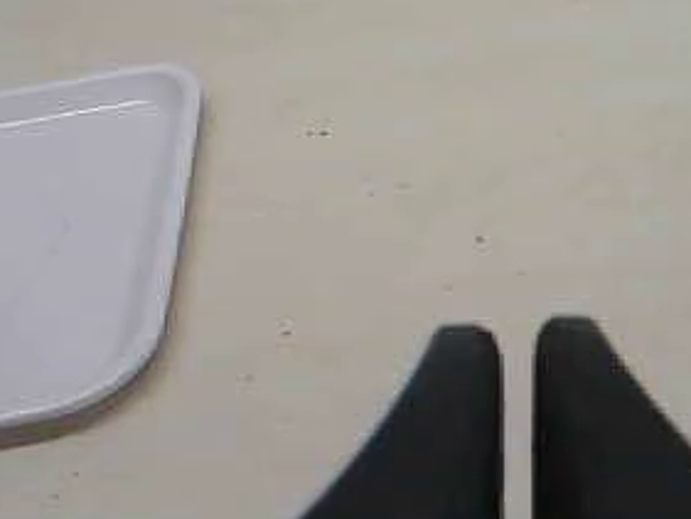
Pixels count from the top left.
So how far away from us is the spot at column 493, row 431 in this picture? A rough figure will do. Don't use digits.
Ten centimetres

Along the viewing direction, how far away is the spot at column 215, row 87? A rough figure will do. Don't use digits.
Fifty-two centimetres

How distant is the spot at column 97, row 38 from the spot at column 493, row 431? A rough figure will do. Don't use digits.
Fifty-one centimetres

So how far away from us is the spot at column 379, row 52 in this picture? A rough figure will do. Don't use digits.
Fifty-two centimetres

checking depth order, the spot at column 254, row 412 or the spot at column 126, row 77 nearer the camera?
The spot at column 254, row 412

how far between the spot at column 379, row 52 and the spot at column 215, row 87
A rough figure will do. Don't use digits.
Seven centimetres

